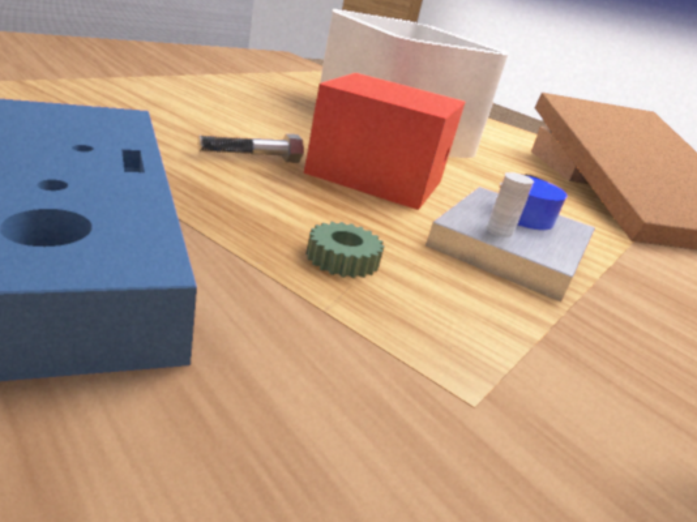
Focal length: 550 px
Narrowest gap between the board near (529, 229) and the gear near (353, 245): 3.4 centimetres
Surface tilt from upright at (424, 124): 0°
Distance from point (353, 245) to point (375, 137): 8.5 centimetres
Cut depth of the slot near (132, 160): 0.8 centimetres
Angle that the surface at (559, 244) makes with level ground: 0°
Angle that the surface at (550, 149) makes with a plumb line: 0°
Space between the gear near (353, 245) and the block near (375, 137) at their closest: 6.8 centimetres
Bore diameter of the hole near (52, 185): 1.0 centimetres
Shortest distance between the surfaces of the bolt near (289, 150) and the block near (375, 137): 0.7 centimetres
